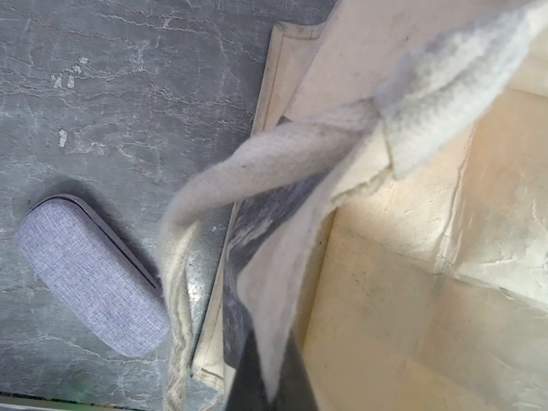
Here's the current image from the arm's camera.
| the fabric at (76, 253) overall length | 6.2in |
